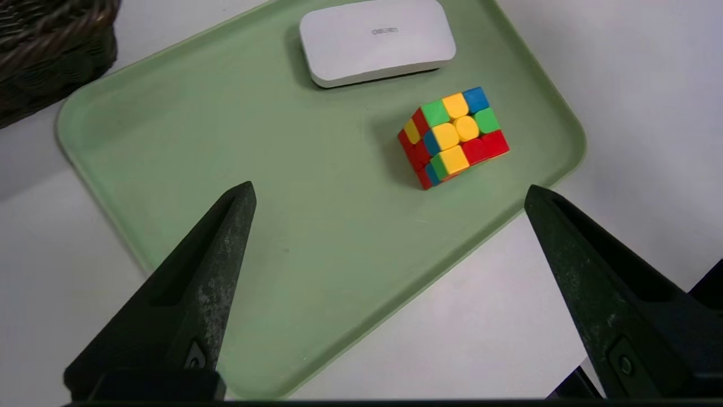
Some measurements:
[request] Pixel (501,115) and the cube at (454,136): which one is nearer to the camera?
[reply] Between pixel (501,115) and the cube at (454,136), the one closer to the camera is the cube at (454,136).
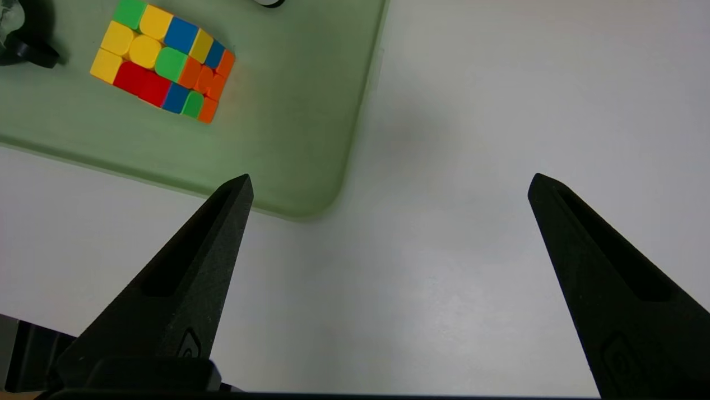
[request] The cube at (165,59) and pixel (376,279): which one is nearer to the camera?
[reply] Between the cube at (165,59) and pixel (376,279), the one closer to the camera is the cube at (165,59).
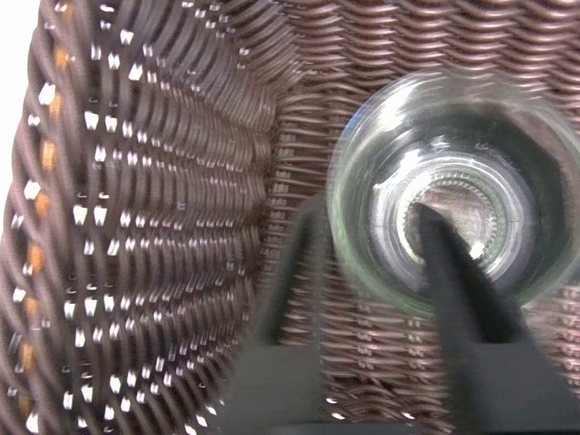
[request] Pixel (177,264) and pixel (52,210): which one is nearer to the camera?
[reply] Between pixel (177,264) and pixel (52,210), the one closer to the camera is pixel (52,210).
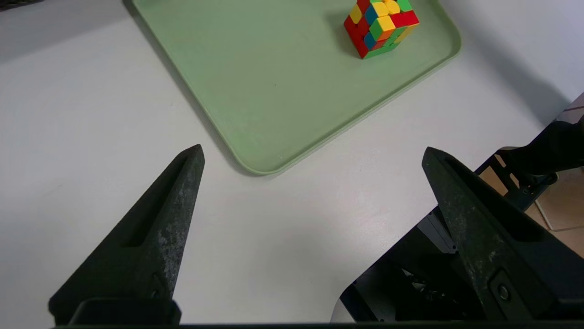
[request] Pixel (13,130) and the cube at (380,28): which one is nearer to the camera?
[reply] Between pixel (13,130) and the cube at (380,28), the one closer to the camera is pixel (13,130).
